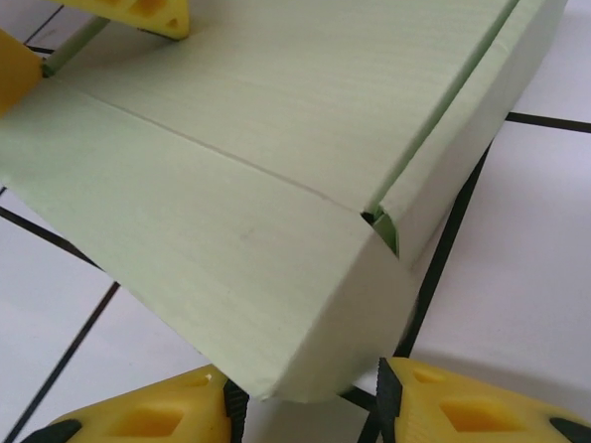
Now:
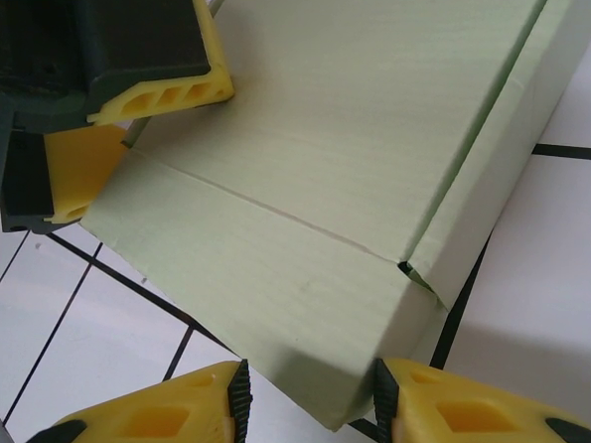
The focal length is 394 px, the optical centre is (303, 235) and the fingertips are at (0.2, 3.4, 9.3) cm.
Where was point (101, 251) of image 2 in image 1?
[4, 197]
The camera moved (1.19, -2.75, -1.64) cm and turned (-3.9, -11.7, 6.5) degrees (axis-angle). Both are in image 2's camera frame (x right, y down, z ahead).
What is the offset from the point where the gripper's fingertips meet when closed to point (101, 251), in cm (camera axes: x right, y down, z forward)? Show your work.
Same point in image 1: (4, 197)
Lens distortion: small
Corrected for the turn = (4, 197) rotated by (3.9, 11.7, -6.5) degrees = (110, 202)
Shift in y = 202 - 251 = -49 px
Pixels from centre = 202 - 235 = -33 px
Depth = (focal length * move down - pixels from centre * move ahead) / shift = (394 * (-2.75) - (-33) * (-1.64)) / (-49) = (-1083.5 - 54.12) / (-49) = -1137.62 / (-49) = 23.2 cm
Right of the camera = (x - centre x) * depth / focal length = (101 - 303) * 23.2 / 394 = -11.9 cm
Down from the camera = (y - centre y) * depth / focal length = (251 - 235) * 23.2 / 394 = 0.9 cm
From the fingertips = (right, down, depth) - fingertips = (-11.9, 0.9, 23.2) - (0.2, 3.4, 9.3) = (-12.1, -2.5, 13.9) cm
Between the fingers? no
